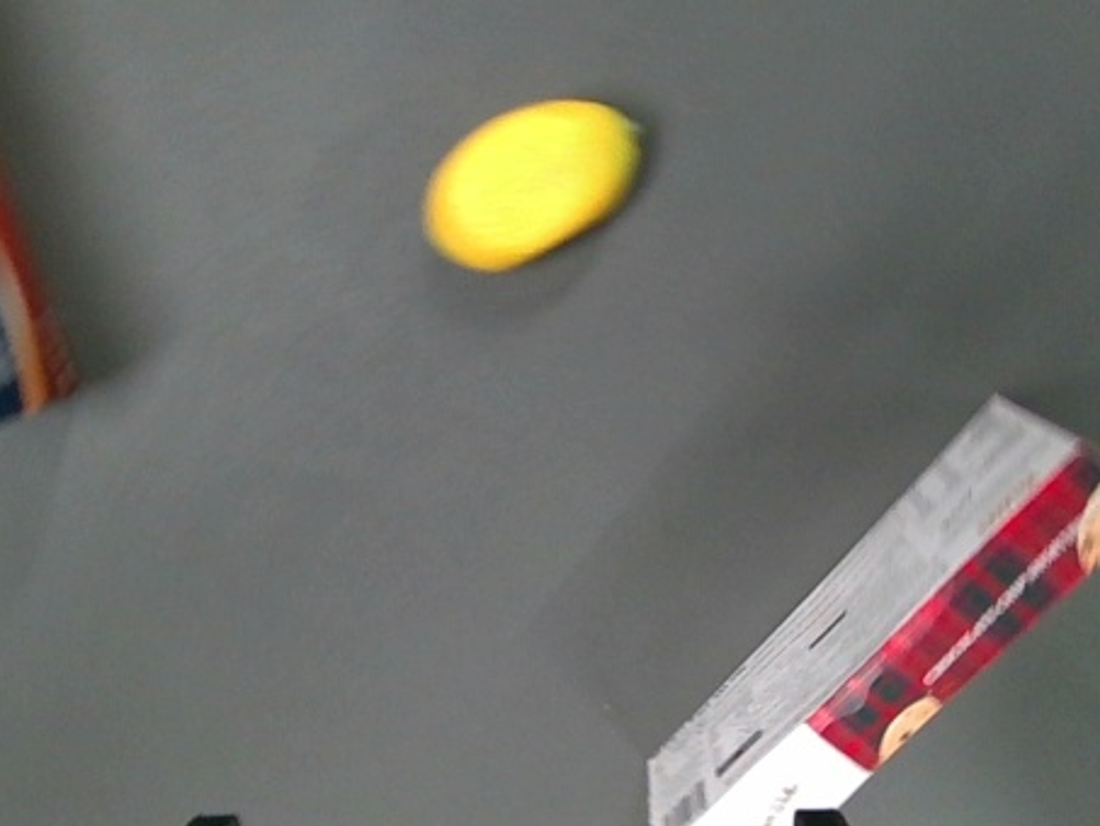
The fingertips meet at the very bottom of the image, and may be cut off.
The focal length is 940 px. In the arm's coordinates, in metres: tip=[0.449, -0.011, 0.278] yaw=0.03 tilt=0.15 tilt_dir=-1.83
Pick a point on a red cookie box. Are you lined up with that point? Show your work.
Red cookie box: at (904, 647)
Spot straight below the gripper: (574, 441)
Offset right in the image ≈ 0.125 m
Offset up in the image ≈ -0.057 m
Image right, in the arm's axes = (cos(yaw), sin(yaw)) = (cos(0.03), sin(0.03)) = (1.000, 0.030)
Image up, in the arm's axes = (-sin(yaw), cos(yaw)) = (-0.030, 1.000)
Move = offset right × image right + offset up × image up = 0.125 × (1.000, 0.030) + (-0.057) × (-0.030, 1.000) = (0.127, -0.053) m
New position = tip + move = (0.449, -0.011) + (0.127, -0.053) = (0.576, -0.064) m
Length of the move = √(0.127² + (-0.053)²) = 0.138 m
Lined up (within 0.02 m)? 0.138 ≥ 0.02, so no
